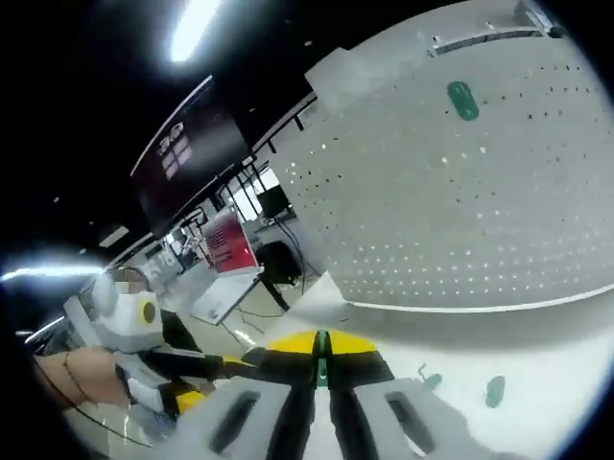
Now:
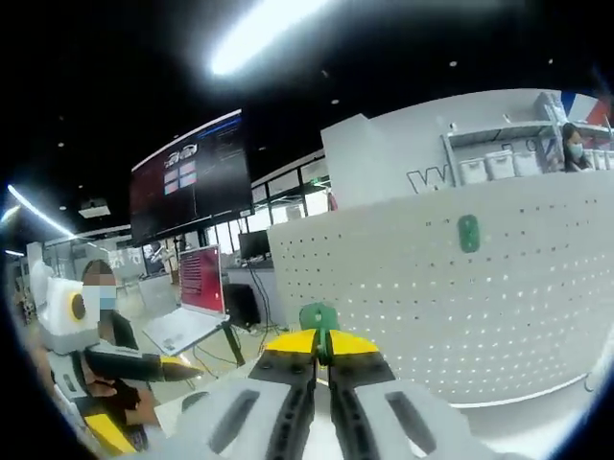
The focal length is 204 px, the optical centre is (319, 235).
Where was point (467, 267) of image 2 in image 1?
[472, 136]
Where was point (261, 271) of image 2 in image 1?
[288, 222]
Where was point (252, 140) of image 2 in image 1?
[235, 103]
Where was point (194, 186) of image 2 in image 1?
[192, 158]
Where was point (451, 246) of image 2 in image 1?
[449, 117]
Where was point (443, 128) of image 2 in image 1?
[427, 43]
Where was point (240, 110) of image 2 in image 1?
[211, 76]
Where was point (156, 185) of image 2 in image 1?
[158, 175]
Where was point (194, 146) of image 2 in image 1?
[180, 124]
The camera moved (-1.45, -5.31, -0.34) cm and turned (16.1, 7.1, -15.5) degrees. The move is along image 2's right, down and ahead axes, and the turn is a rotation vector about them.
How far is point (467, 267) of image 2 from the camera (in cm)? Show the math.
Same point in image 1: (472, 136)
Lens distortion: too large to triangulate
Depth by eye ≈ 19.7 cm
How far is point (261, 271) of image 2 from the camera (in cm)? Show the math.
Same point in image 1: (288, 222)
Lens distortion: small
Without the rotation = (288, 222) rotated by (-16.1, -7.1, 15.5) degrees = (258, 268)
Disparity in x = 258 - 261 = -3 px, too small to triangulate
Depth by eye ≈ 245.4 cm
